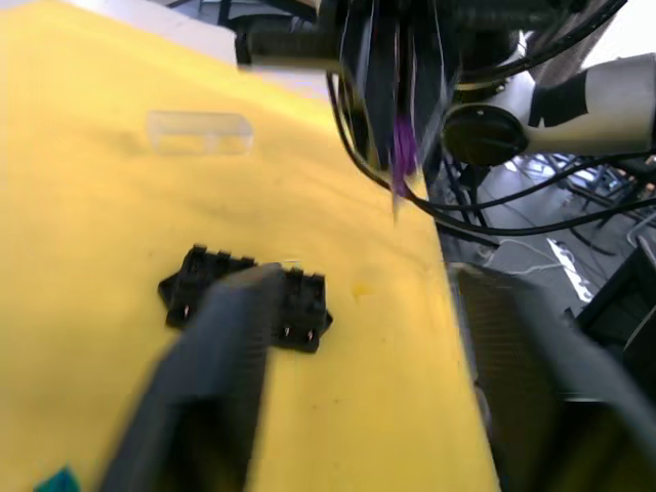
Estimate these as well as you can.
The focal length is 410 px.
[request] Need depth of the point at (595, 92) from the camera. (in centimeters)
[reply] 30.4
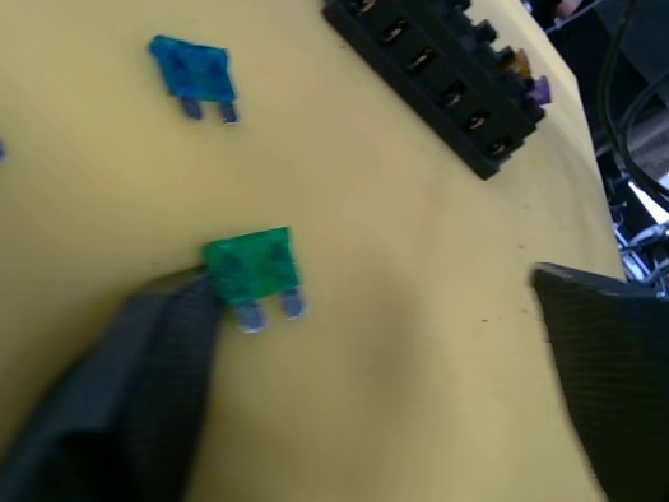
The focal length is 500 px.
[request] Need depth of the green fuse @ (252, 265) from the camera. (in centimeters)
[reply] 9.7
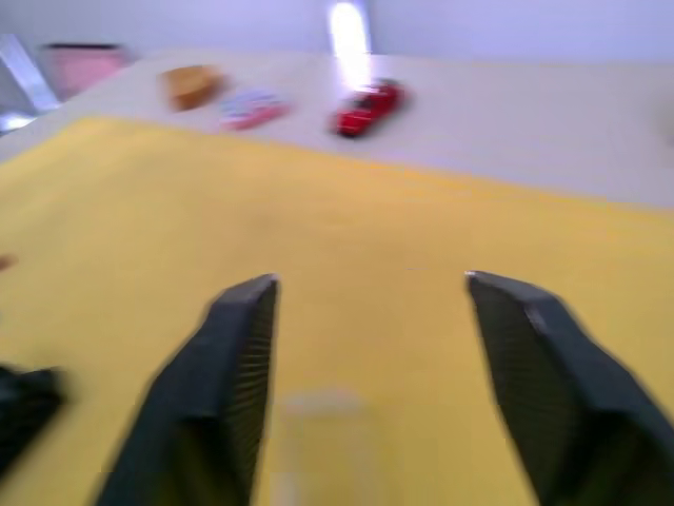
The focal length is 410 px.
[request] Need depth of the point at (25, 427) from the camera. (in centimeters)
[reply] 23.3
